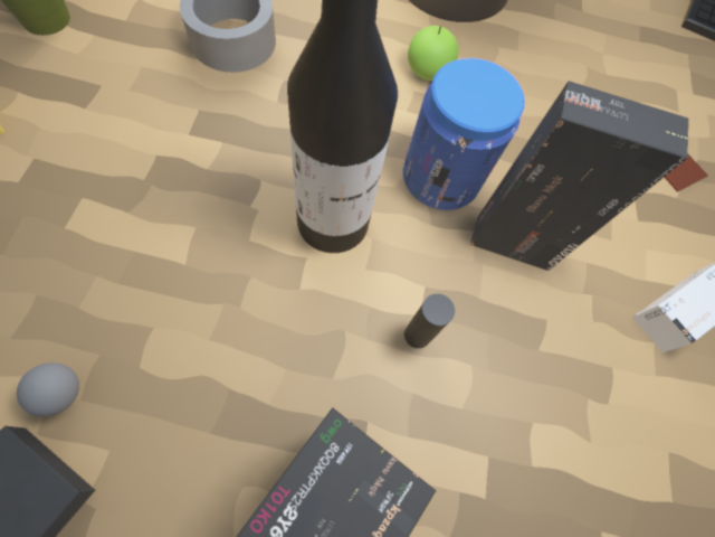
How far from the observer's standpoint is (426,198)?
48.0cm

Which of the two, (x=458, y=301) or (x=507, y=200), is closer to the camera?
(x=507, y=200)

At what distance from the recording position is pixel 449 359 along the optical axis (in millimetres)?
433

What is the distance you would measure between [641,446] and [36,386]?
1.704 ft

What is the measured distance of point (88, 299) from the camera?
425mm

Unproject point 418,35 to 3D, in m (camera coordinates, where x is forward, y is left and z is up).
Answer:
(0.530, -0.071, 0.272)

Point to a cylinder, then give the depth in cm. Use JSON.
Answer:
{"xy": [429, 320], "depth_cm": 36.0}

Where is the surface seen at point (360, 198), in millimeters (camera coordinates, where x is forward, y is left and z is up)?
(377, -2, 58)

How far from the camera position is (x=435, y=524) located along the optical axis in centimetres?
37.7

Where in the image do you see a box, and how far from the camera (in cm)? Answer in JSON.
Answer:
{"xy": [579, 175], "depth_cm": 34.3}

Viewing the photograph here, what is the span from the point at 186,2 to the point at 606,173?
481 millimetres

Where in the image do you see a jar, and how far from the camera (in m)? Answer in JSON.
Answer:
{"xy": [461, 132], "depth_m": 0.384}

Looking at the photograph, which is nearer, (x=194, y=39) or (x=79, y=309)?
(x=79, y=309)

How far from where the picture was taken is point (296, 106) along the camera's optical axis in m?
0.30

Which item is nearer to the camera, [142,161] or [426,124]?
[426,124]

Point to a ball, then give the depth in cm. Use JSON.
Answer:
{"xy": [47, 389], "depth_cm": 35.4}

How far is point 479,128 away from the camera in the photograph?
0.38 metres

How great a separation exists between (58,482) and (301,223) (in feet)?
0.93

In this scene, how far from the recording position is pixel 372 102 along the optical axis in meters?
0.29

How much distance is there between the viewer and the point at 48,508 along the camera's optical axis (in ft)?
1.09

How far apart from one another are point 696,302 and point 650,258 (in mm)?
75
